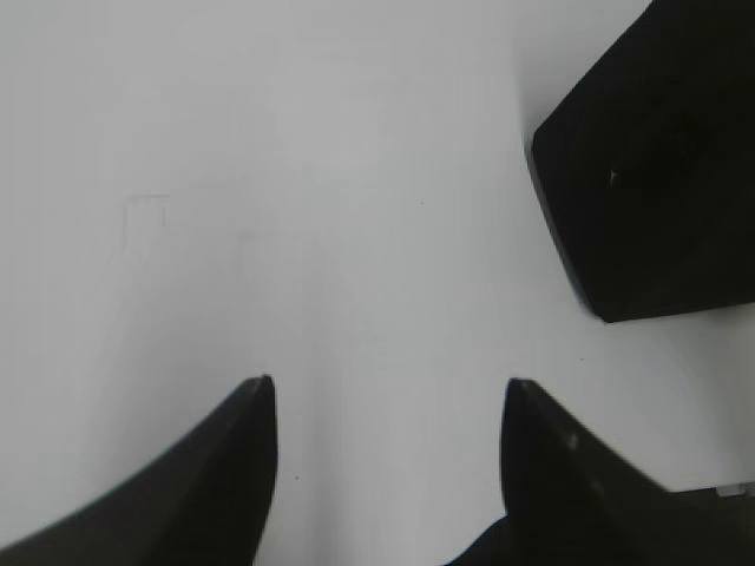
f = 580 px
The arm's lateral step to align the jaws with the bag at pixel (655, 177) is 14.8 centimeters right.
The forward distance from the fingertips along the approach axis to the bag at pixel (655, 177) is 21.9 centimeters.
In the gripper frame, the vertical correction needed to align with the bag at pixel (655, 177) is 0.6 centimeters up.
